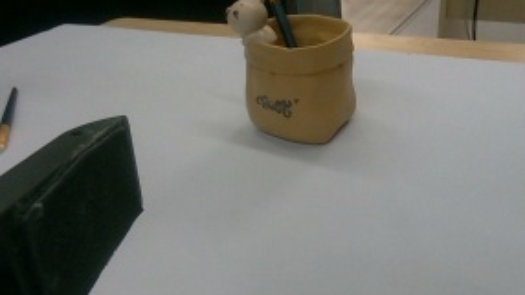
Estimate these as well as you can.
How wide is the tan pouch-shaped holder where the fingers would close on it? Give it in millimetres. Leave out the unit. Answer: 77
